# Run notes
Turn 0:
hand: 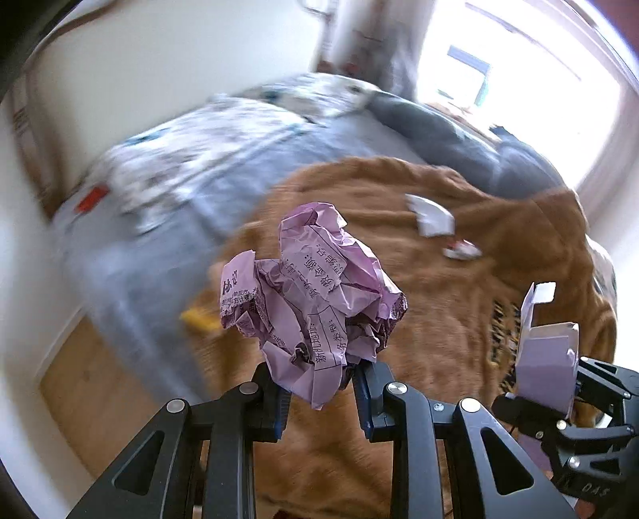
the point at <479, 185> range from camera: 62.5 cm
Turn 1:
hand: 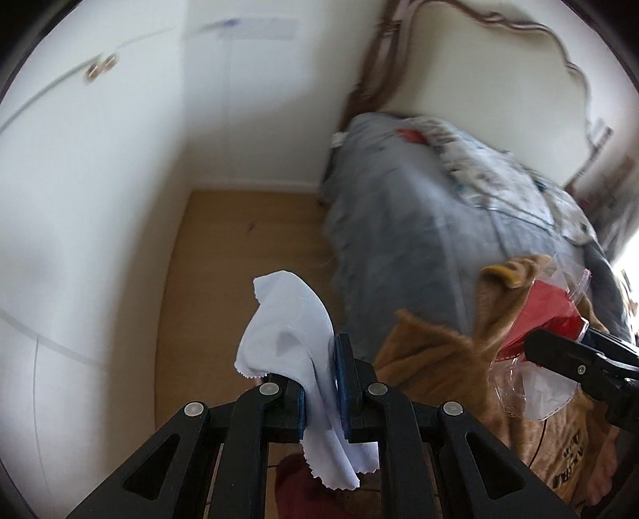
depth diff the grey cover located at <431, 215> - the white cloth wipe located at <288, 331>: 33.5 cm
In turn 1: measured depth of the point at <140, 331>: 56.0 cm
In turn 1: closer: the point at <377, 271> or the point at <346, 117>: the point at <377, 271>
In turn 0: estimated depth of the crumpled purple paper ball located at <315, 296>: 8.1 cm
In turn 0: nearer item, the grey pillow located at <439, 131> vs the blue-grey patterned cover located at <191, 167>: the blue-grey patterned cover
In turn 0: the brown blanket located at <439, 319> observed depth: 38.0 cm
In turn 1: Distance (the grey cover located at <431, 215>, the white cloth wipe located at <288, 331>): 42.9 cm
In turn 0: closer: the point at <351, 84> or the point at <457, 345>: the point at <457, 345>
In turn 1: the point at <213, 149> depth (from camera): 88.6 cm
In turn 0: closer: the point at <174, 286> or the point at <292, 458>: the point at <292, 458>
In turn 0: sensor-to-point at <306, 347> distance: 7.6 cm
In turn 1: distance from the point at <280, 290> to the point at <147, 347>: 74.5 cm
